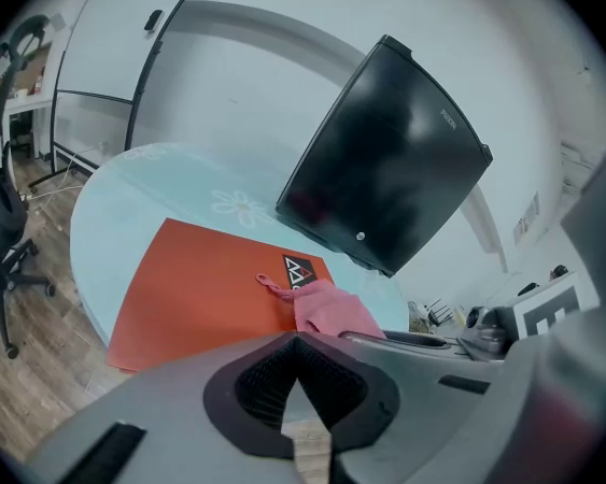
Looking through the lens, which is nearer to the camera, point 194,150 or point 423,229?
point 423,229

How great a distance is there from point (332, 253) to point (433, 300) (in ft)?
6.297

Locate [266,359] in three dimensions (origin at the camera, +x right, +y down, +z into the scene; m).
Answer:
(-0.018, 0.058, 0.067)

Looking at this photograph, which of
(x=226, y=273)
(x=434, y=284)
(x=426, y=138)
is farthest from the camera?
(x=434, y=284)

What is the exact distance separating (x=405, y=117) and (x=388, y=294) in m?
0.411

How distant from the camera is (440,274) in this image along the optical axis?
1.324m

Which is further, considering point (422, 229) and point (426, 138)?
point (422, 229)

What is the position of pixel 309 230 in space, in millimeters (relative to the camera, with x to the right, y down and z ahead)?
(16, -27, 391)

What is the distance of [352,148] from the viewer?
11.53 inches

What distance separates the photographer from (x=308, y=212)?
36.6 centimetres

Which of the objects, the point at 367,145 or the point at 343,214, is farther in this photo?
the point at 343,214

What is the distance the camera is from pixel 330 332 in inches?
4.82

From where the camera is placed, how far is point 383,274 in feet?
1.543

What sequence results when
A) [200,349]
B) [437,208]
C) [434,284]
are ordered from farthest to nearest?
[434,284] → [437,208] → [200,349]

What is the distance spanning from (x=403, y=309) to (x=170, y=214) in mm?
555

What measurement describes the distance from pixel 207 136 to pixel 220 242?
3.125 ft

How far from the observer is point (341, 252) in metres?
0.427

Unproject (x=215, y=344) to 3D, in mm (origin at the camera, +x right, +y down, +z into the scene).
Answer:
(-69, 82, 106)

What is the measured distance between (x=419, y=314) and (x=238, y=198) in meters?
1.871

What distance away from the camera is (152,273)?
113 mm

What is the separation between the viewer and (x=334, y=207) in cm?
35.5

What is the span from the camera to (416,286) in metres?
1.391

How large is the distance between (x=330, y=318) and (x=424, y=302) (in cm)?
205.0
